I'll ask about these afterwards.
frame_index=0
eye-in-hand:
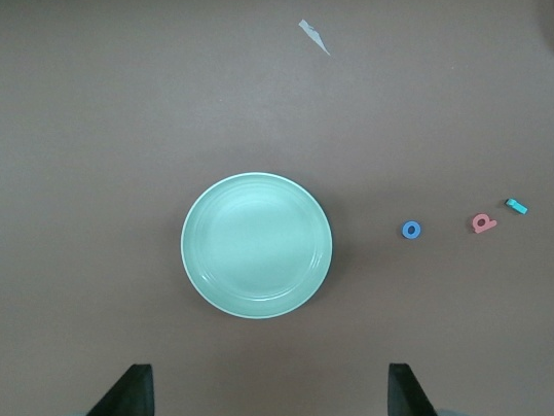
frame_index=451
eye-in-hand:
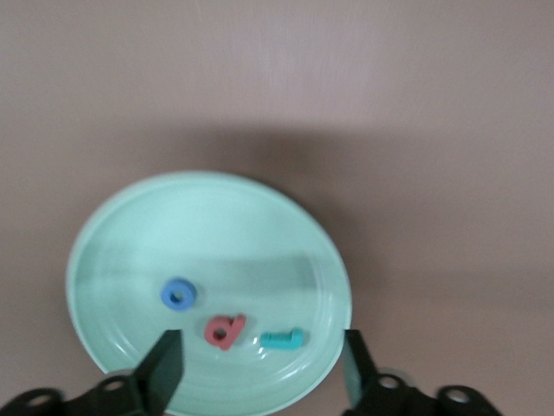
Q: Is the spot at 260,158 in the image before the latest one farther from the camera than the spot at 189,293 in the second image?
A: Yes.
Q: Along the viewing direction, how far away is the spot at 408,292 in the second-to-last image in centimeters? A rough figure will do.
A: 56
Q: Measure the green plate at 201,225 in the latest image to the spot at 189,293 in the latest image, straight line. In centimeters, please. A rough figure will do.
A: 5
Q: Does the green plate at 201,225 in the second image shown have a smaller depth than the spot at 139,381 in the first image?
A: No.
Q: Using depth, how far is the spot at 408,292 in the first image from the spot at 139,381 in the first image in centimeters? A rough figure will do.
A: 49
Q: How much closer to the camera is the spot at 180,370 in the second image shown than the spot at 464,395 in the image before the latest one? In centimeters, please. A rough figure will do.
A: 43
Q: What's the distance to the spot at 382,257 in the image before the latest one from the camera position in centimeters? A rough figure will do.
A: 55
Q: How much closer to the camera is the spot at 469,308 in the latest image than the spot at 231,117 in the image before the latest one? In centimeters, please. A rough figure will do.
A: 26
